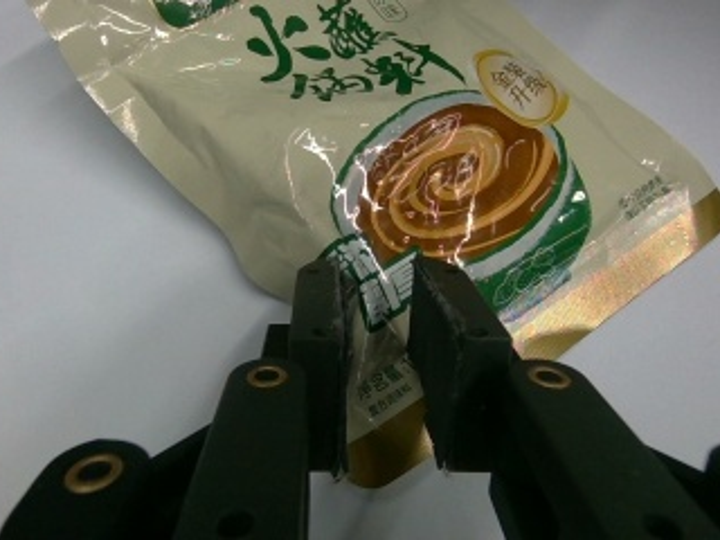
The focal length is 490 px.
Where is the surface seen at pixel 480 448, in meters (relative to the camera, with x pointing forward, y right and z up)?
(0.078, 0.019, -0.028)

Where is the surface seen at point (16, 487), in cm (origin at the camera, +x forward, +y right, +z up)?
(10.3, -7.6, -4.8)

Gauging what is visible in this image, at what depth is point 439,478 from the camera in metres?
0.100

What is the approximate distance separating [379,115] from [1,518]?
0.393 ft

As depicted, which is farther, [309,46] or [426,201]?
[309,46]

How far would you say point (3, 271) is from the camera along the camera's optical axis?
12.7cm

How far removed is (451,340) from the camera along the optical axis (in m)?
0.075

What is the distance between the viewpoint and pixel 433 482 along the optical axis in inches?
3.96

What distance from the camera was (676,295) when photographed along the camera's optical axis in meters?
0.128

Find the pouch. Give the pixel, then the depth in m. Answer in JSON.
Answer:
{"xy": [444, 158], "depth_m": 0.106}

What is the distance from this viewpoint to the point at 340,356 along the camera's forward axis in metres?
0.075

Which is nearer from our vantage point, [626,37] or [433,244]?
[433,244]

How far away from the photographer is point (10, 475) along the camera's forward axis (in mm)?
104

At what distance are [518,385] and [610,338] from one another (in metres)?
0.066

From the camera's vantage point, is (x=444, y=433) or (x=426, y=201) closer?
(x=444, y=433)

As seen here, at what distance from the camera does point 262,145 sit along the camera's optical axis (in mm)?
104

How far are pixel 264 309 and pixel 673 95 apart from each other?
0.480 feet

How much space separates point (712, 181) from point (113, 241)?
164 millimetres
